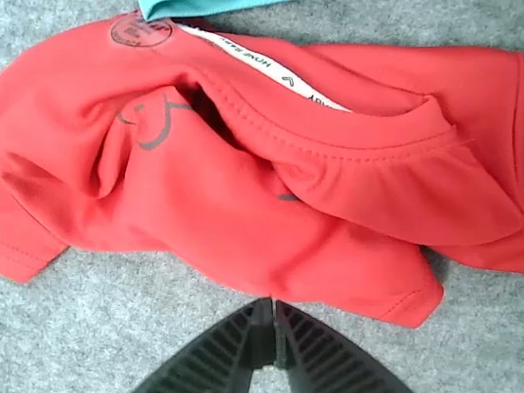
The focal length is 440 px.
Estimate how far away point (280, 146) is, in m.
0.158
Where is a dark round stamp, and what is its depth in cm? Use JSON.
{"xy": [141, 32], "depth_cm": 17.3}
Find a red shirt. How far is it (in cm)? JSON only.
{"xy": [280, 185], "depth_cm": 16.5}
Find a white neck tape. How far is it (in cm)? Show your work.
Pixel: (245, 59)
Opposite edges: (201, 30), (347, 111)
Apparent size = √((347 - 201)² + (111 - 30)²) = 167 px
True size ≈ 6.7 cm
Depth = focal length × true size / apparent size = 440 × 6.7 / 167 = 17.7 cm
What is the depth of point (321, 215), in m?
0.172
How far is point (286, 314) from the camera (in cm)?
12.5
